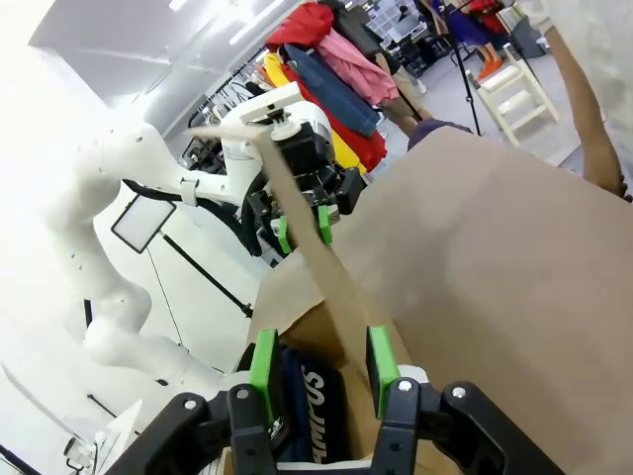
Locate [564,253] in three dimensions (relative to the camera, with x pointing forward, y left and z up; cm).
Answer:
(27.7, -23.0, -0.9)

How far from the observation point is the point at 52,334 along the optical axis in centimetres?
169.2

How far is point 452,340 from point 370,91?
1641mm

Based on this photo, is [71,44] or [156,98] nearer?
[71,44]

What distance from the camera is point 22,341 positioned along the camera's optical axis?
62.90 inches

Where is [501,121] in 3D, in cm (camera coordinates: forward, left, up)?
(191.4, -114.2, 76.0)

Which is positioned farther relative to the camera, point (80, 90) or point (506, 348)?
point (80, 90)

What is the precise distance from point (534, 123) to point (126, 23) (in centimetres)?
306.9

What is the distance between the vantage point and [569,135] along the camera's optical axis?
5.376 ft

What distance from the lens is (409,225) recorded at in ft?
1.802

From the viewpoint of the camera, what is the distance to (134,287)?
0.812 meters

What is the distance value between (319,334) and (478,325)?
176mm

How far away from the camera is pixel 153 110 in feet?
14.230

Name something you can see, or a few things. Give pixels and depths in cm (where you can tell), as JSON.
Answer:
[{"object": "pouch", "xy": [313, 400], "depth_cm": 31.7}, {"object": "lid", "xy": [327, 278]}]

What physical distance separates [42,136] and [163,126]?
428.4 centimetres

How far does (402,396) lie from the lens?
9.9 centimetres

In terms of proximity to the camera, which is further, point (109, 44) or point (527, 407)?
point (109, 44)

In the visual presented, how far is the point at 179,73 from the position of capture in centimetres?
405.0
